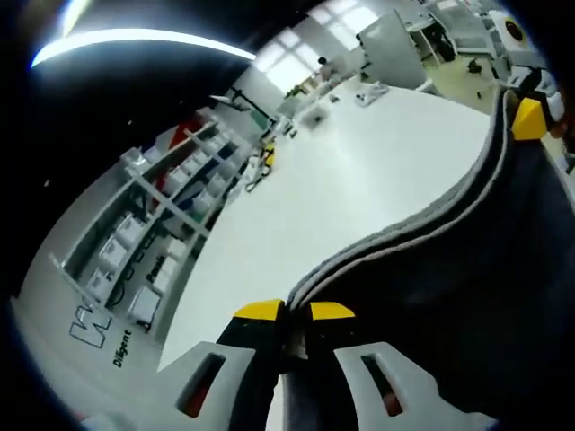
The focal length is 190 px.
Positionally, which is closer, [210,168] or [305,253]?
[305,253]

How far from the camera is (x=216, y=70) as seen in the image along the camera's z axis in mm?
3380

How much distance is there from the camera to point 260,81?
4472 millimetres

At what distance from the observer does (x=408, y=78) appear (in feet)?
1.811

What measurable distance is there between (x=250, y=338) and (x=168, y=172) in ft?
11.845

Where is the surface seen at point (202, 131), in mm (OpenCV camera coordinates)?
(-1787, -1696, 3309)

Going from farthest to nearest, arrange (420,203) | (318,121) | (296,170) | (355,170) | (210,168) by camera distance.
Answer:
1. (210,168)
2. (318,121)
3. (296,170)
4. (355,170)
5. (420,203)

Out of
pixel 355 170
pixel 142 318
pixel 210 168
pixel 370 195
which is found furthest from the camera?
pixel 210 168

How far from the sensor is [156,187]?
2547mm

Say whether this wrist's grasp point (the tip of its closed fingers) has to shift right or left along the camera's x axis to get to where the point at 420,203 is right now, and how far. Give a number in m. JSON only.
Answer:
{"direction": "right", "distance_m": 0.161}

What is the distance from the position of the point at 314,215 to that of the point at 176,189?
2658 mm

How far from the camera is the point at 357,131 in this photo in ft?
1.500

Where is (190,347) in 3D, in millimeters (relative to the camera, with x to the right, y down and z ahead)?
(-281, 370, 381)

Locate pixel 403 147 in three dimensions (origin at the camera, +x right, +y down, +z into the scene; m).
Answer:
(0.197, -0.118, 0.277)

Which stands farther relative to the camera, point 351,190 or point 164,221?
point 164,221

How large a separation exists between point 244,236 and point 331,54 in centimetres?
564.3

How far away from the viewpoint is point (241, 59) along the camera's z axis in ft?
12.495

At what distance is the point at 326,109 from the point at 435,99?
72.2 cm

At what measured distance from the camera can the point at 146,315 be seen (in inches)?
53.43

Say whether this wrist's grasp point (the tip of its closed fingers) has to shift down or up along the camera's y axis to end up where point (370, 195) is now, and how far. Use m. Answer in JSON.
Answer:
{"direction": "up", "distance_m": 0.081}

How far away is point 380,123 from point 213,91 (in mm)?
5421

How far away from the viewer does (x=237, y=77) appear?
14.521 ft

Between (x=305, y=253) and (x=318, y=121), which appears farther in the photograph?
(x=318, y=121)

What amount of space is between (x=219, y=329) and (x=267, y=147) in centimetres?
104.5

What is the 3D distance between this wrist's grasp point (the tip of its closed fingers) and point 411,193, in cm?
20.2

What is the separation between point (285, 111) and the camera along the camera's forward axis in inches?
102.15

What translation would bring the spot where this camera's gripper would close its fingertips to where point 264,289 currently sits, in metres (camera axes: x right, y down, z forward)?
(-0.045, 0.084, 0.202)
